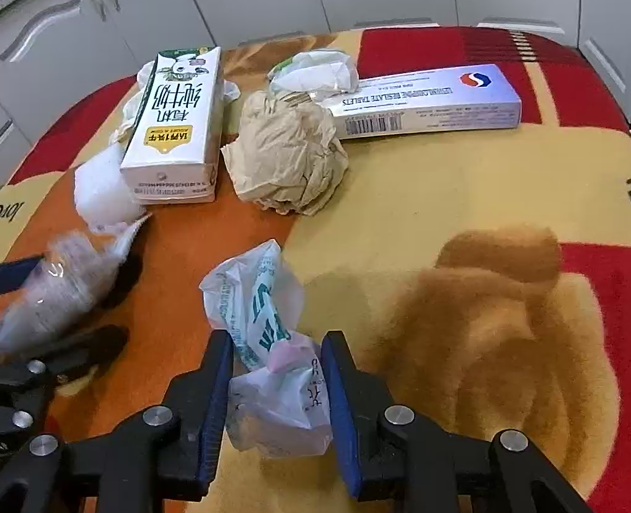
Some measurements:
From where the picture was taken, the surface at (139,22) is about 0.89 metres away.
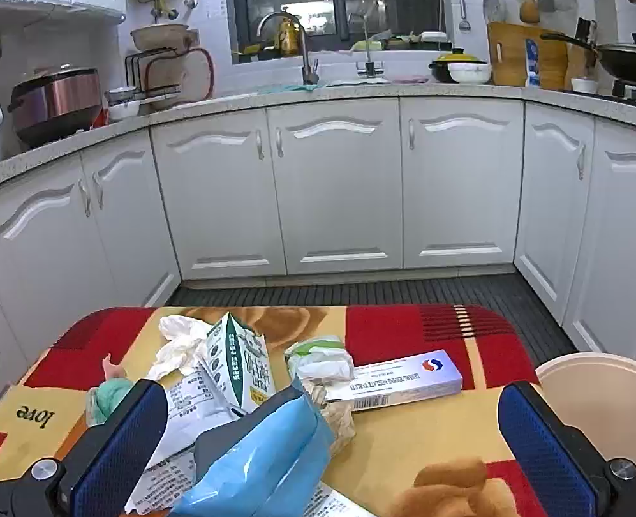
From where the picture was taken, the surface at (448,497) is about 0.23 metres away.
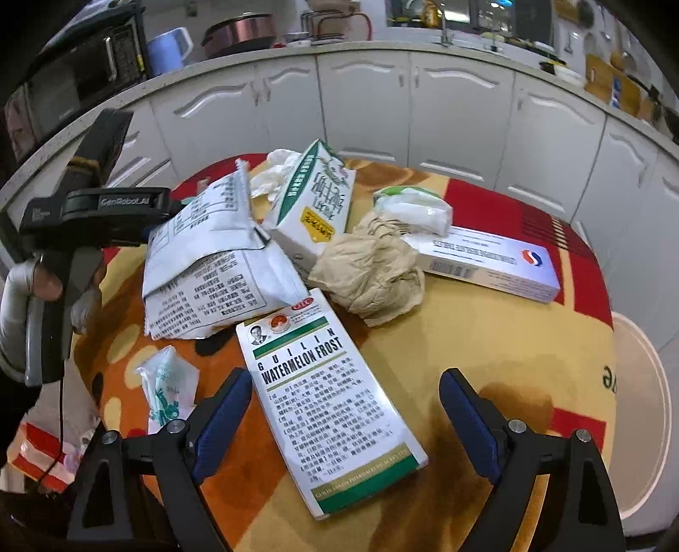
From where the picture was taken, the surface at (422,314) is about 0.16 metres away.
